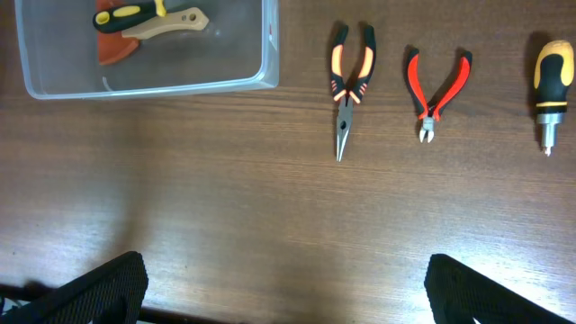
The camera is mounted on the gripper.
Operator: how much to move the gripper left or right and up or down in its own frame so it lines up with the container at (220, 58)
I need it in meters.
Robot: You'd move 0.093 meters left and 0.032 meters up.
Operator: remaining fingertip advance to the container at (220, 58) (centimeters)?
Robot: Around 35.9 centimeters forward.
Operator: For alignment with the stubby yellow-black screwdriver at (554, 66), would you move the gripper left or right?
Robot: That's right.
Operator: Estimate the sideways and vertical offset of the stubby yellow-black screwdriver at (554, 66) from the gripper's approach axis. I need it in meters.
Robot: Go 0.279 meters right and 0.036 meters up.
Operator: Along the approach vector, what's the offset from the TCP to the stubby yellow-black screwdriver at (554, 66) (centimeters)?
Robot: Approx. 24.6 centimeters.
